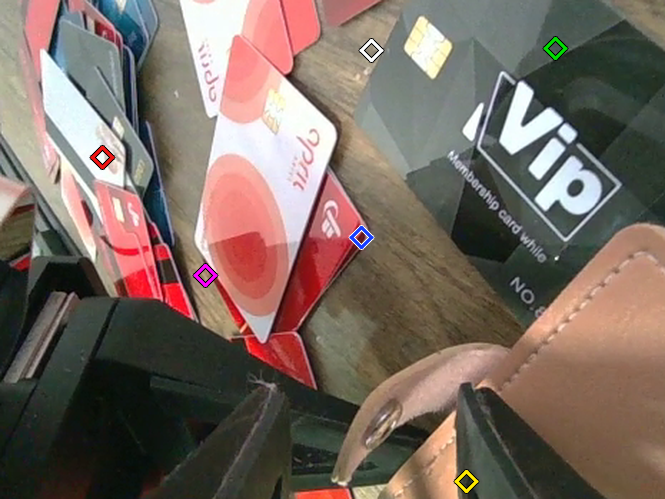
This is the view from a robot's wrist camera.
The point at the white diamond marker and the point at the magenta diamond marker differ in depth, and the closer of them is the point at the white diamond marker.
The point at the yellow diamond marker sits ninety-three millimetres from the camera.
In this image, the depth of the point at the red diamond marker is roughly two hundred fifty-nine millimetres.
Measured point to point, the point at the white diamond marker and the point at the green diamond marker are forty-seven millimetres apart.
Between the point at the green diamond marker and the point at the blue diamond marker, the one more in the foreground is the point at the green diamond marker.
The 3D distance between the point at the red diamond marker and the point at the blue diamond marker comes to one hundred sixty-seven millimetres.
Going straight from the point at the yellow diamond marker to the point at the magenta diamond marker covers one hundred fifty-four millimetres.
